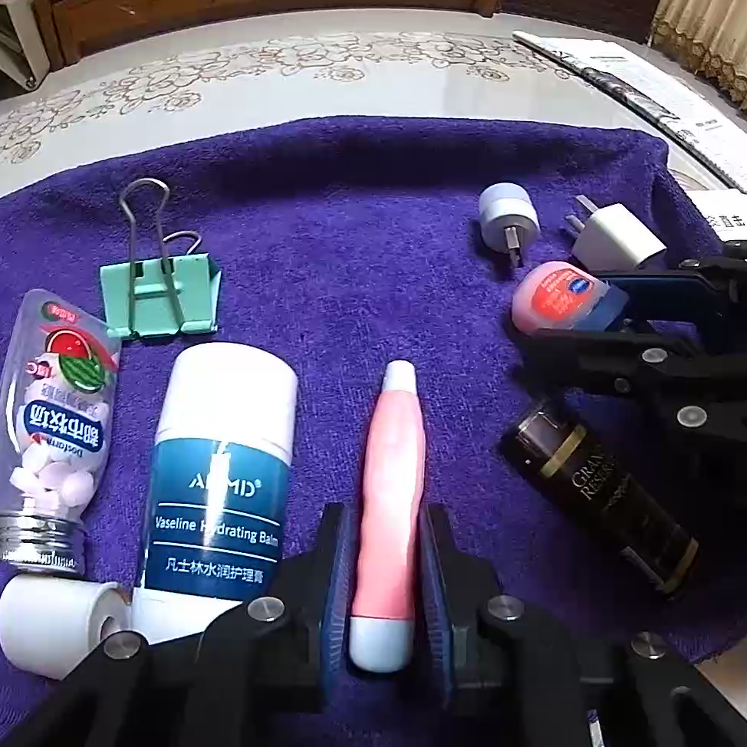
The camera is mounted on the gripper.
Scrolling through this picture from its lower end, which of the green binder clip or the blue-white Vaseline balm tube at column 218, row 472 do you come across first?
The blue-white Vaseline balm tube
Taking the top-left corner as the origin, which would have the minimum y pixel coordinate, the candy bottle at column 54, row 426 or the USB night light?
The USB night light
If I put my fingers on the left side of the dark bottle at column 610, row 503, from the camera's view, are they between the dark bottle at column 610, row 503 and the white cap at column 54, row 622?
Yes
